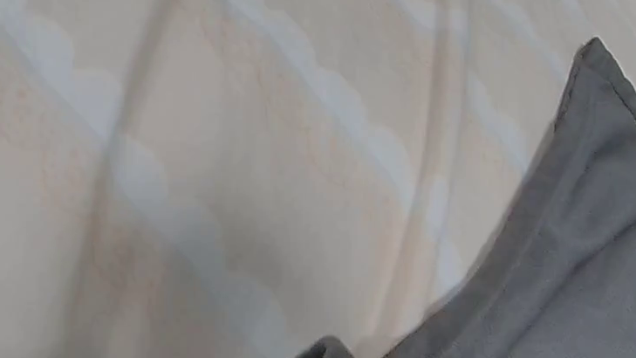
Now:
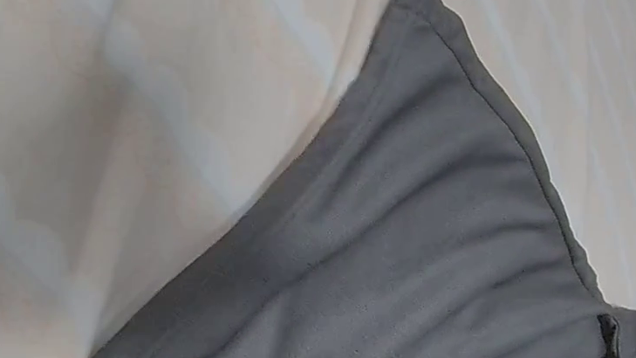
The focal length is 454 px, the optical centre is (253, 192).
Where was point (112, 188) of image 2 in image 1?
out of view
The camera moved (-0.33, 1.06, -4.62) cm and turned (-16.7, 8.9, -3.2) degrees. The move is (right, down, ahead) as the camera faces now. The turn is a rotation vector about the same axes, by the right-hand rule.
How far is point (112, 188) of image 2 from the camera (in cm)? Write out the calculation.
Same point in image 1: out of view, so can't triangulate
Estimated depth ≈ 16.0 cm
